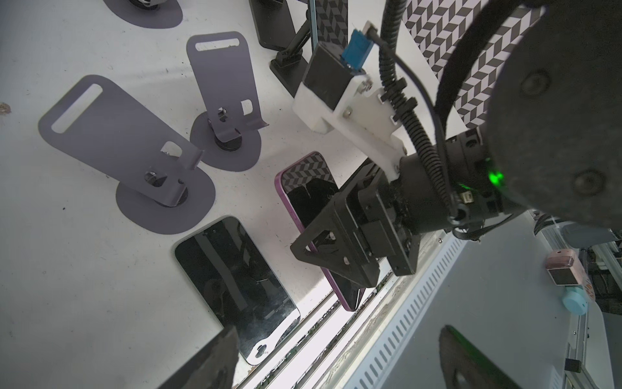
Question: Left or right: where is the grey round-based stand at column 165, row 17 relative to the jaws? Answer in a sentence.
Answer: To line up with the grey round-based stand at column 165, row 17, the gripper must shift left.

Question: Check the wrist cam and decide if the hand goes up or down to aim at the grey round-based stand at column 165, row 17. Answer in a sentence.
Answer: In image space, the end effector points at the grey round-based stand at column 165, row 17 after moving up.

Question: Does reaching the black phone at column 221, row 260 mean moving the hand left or right? Answer in a sentence.
Answer: Relative to the end effector, the black phone at column 221, row 260 falls on the left.

